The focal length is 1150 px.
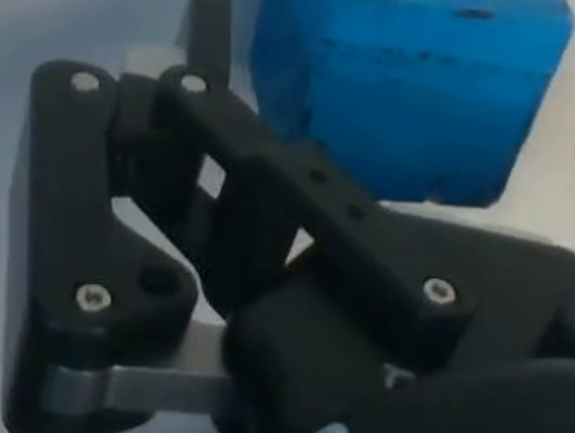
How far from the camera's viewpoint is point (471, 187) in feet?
0.814

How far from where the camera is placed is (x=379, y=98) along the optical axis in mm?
230

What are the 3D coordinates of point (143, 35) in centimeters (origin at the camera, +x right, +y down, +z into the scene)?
(-3.4, -4.2, 27.1)

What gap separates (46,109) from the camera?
0.175m

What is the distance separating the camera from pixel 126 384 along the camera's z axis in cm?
14.6

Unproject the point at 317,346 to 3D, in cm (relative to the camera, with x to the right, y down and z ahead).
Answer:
(0.4, 1.6, 14.0)

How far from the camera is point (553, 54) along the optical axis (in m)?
0.229

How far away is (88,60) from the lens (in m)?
0.272

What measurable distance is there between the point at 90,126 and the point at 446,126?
0.089 m

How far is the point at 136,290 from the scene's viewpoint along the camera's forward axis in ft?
0.477

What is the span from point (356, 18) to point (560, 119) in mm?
104

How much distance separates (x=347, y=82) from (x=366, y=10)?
0.016 metres

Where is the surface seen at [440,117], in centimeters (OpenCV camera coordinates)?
(3.1, -2.0, 23.5)

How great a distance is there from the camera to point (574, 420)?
0.117 m

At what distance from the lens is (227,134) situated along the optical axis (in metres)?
0.173

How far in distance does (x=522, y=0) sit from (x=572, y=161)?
96 millimetres

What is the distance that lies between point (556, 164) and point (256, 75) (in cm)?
9.4
